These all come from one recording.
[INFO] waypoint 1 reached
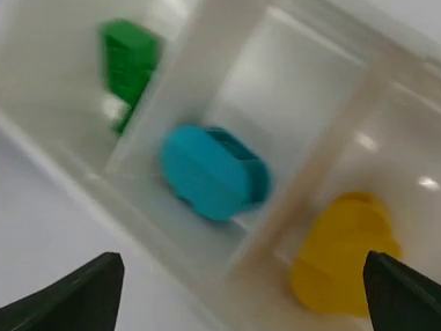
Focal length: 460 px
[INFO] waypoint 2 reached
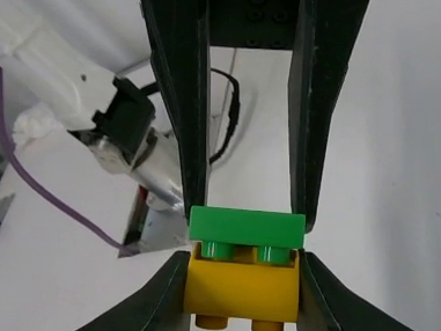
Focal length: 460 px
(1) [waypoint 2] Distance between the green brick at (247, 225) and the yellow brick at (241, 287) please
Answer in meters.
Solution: 0.017 metres
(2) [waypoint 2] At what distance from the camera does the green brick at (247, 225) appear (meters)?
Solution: 0.124 metres
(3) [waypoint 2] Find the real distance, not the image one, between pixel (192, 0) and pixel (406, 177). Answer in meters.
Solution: 0.335 metres
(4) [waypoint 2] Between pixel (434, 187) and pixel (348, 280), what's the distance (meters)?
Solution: 0.110 metres
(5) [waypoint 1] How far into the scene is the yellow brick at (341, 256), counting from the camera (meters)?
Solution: 0.223 metres
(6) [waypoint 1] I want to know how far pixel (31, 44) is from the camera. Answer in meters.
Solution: 0.271 metres
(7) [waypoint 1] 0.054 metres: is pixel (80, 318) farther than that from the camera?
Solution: yes
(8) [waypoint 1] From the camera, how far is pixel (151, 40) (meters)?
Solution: 0.290 metres
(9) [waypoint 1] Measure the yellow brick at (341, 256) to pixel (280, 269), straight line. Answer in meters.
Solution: 0.051 metres
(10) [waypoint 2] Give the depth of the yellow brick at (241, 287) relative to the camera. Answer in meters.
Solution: 0.121 metres
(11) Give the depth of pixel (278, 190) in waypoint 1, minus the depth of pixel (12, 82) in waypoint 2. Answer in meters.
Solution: -0.785 metres
